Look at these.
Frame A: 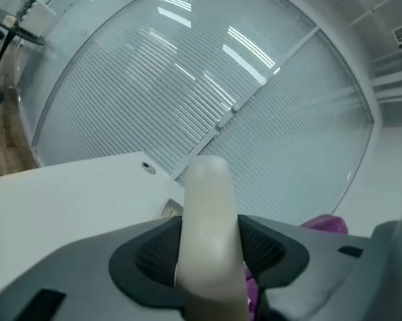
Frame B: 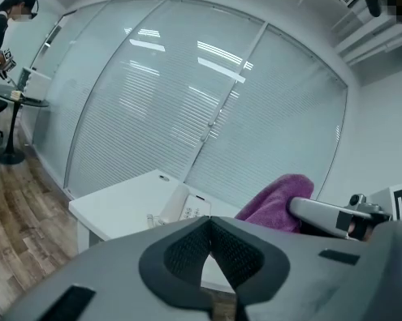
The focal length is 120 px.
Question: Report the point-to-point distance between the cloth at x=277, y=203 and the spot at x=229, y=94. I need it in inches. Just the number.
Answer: 32.7

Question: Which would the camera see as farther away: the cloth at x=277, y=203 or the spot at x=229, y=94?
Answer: spot at x=229, y=94

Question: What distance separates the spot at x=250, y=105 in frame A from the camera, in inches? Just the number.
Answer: 21.5

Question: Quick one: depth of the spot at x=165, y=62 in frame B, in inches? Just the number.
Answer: 30.4

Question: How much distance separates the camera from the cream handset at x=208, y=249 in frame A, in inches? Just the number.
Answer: 3.0

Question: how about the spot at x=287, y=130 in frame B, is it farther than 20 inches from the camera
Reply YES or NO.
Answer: YES.

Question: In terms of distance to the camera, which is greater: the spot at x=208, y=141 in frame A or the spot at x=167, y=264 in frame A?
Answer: spot at x=208, y=141 in frame A

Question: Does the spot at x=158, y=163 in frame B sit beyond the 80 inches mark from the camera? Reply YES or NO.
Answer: NO.

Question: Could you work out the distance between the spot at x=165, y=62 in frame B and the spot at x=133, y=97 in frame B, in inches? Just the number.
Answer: 14.2

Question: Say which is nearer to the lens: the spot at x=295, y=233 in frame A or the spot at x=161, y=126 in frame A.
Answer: spot at x=295, y=233 in frame A

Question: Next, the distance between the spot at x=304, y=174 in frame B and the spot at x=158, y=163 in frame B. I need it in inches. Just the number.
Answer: 44.0

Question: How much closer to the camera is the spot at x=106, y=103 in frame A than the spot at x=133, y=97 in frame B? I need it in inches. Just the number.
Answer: 10.7

